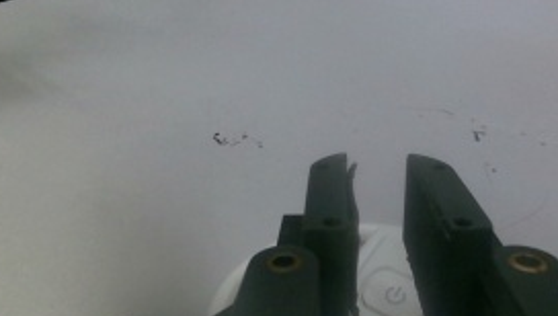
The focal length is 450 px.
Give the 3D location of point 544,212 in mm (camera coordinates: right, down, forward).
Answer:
(103, 21, 161)

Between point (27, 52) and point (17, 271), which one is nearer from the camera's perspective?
point (17, 271)

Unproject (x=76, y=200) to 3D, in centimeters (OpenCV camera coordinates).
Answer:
(-9.3, 2.0, 22.2)

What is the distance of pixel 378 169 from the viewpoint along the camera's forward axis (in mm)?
198

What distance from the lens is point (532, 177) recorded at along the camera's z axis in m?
0.18

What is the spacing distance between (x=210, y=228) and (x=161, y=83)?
0.14m

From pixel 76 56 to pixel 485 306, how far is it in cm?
34.9

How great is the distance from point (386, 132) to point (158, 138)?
12.1 centimetres

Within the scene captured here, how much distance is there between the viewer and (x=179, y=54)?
323 mm

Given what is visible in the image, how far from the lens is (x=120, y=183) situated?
22.5 centimetres

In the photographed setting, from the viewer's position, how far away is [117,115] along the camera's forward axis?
0.897 feet

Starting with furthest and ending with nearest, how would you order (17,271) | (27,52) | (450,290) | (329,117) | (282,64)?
(27,52), (282,64), (329,117), (17,271), (450,290)

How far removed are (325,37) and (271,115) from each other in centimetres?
9.0

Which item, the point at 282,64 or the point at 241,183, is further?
the point at 282,64

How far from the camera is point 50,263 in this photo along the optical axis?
194 millimetres

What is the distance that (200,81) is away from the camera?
11.33 inches

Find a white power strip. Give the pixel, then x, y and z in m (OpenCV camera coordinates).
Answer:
[386, 304], at (0.029, 0.040, 0.118)

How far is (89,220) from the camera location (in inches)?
8.24
